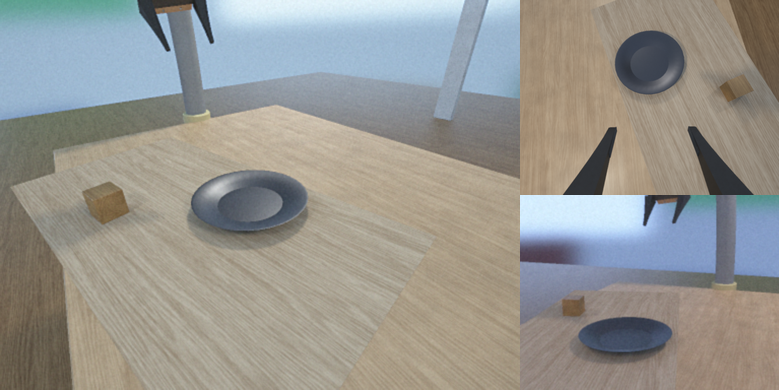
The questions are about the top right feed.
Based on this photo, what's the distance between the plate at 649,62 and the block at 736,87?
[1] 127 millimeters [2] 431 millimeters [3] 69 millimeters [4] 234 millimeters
[4]

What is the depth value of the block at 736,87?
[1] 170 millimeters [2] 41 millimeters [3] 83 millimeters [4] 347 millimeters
[4]

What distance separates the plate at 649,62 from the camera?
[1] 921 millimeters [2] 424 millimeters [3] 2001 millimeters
[2]

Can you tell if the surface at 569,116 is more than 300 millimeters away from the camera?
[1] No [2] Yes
[2]

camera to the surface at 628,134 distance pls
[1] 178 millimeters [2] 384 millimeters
[2]

